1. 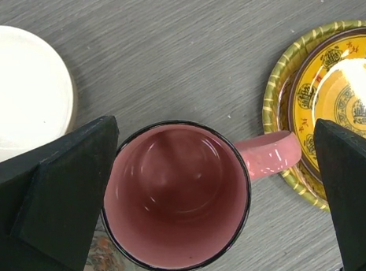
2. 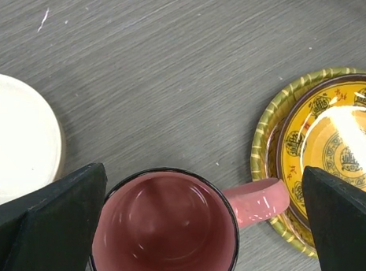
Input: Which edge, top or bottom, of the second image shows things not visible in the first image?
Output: Top.
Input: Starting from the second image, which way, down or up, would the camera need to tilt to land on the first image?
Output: Down.
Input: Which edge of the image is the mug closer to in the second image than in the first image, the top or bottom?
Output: Bottom.
